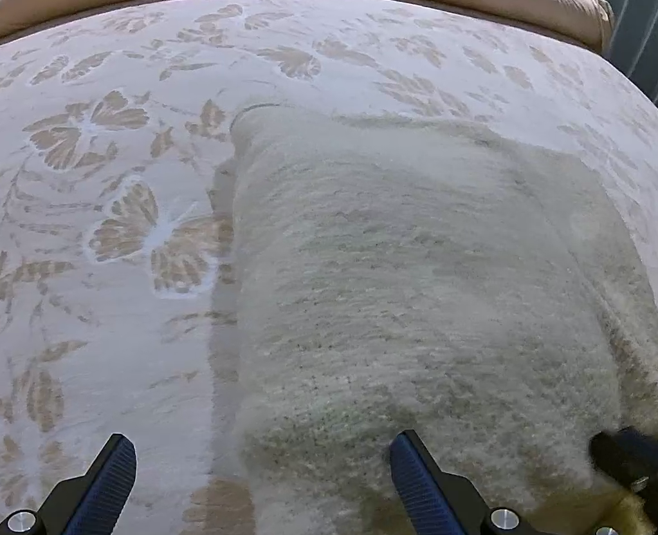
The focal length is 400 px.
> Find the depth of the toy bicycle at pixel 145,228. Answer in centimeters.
Toy bicycle not found.
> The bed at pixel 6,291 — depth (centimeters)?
18.9
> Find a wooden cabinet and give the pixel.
Wooden cabinet not found.
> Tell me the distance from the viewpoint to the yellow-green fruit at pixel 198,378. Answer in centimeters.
Yellow-green fruit not visible.
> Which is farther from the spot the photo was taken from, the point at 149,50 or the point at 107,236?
point at 149,50
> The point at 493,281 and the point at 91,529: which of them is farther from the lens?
point at 493,281
